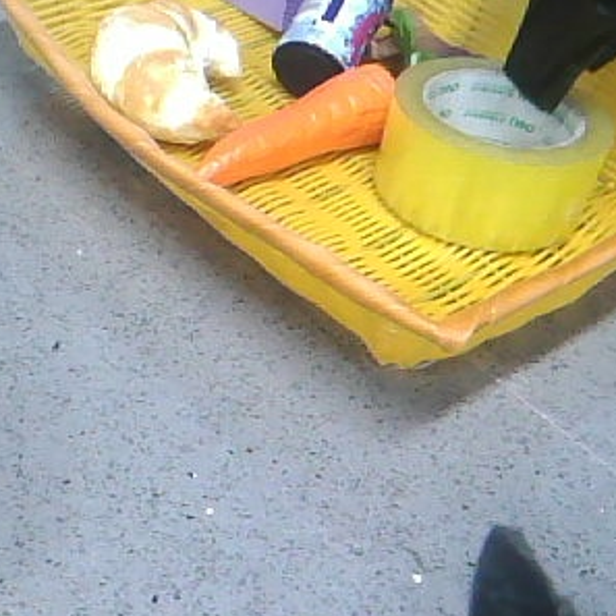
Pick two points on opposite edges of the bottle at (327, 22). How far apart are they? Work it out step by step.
Real size: about 4.4 cm
Endpoints: (300, 6), (367, 47)
Apparent size = sqrt((367 - 300)^2 + (47 - 6)^2) = 79 px
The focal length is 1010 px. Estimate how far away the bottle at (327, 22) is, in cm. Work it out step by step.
Distance from the camera = focal length * real size / apparent size = 1010 * 4.4 / 79 = 56.3 cm
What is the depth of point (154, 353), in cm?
44.1
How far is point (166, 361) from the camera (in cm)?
43.8
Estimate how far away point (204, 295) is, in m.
0.47
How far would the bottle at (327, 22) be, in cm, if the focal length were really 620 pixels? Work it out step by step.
Distance from the camera = focal length * real size / apparent size = 620 * 4.4 / 79 = 34.5 cm
